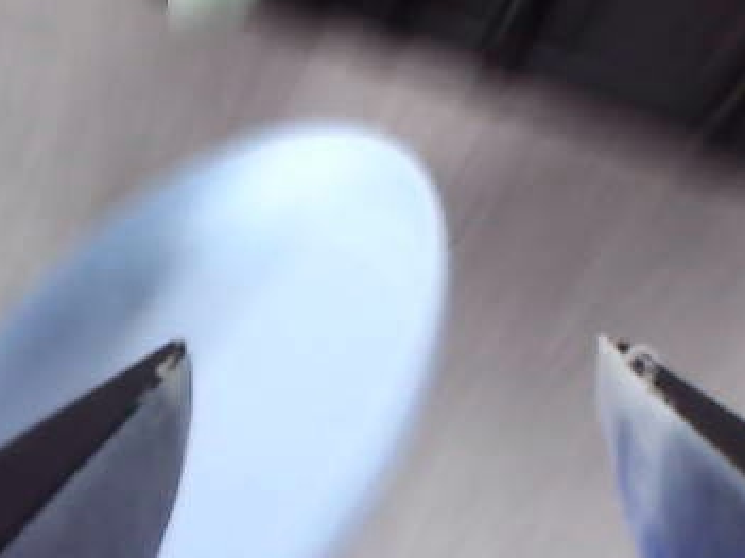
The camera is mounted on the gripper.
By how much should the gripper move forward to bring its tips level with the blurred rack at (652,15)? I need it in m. around 0.347 metres
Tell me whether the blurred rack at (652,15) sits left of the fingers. nope
